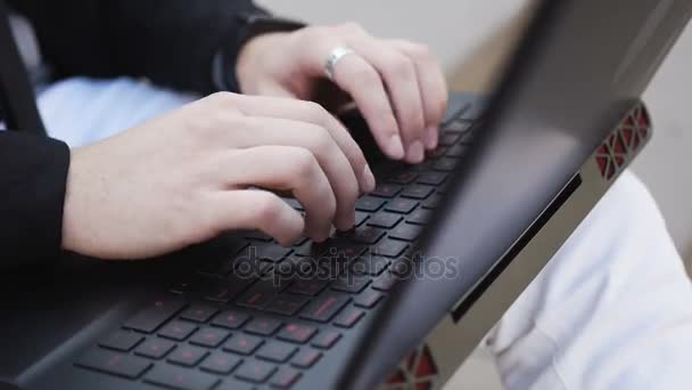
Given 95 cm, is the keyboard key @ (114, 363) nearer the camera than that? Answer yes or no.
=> Yes
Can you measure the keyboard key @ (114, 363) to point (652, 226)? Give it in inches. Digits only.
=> 12.2
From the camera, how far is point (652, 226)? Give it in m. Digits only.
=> 0.635
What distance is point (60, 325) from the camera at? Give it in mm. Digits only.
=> 516
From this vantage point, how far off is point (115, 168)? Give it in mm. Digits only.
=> 555
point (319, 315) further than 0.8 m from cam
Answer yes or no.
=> No
